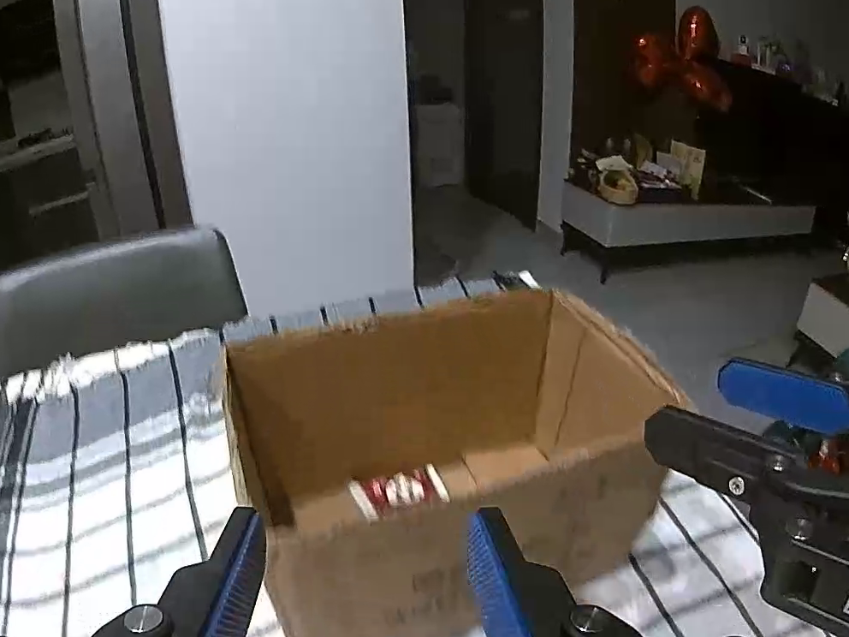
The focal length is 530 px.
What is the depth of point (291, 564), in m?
0.203
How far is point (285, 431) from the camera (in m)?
0.347
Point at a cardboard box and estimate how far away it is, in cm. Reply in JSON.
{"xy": [521, 393], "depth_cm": 39.1}
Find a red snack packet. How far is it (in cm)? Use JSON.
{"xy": [378, 490], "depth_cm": 38.1}
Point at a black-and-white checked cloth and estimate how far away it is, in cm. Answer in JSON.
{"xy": [103, 485], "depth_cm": 42.1}
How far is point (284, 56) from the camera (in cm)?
106.7
